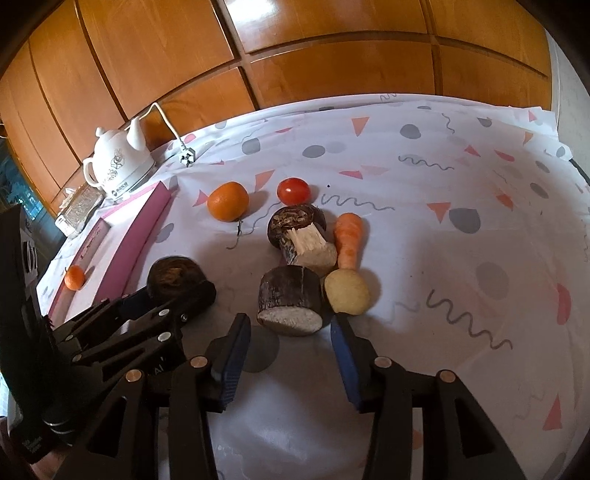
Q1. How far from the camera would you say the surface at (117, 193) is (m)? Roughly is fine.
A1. 0.40 meters

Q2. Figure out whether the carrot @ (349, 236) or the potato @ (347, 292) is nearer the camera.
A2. The potato

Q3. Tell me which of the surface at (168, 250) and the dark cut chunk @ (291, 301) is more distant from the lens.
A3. The surface at (168, 250)

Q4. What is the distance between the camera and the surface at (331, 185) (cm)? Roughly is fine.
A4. 21 centimeters

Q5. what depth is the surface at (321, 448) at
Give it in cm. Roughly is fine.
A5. 8 centimeters

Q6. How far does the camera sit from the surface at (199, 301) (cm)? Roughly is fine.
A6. 14 centimeters

